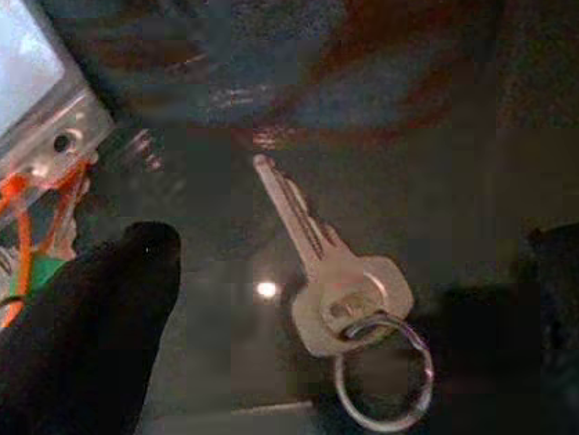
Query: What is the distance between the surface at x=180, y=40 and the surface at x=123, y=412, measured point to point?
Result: 109 mm.
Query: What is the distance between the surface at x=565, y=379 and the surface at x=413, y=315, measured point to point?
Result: 36 mm.
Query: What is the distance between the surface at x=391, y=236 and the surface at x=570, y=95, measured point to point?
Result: 48 mm.
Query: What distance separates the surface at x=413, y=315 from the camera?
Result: 114 mm.
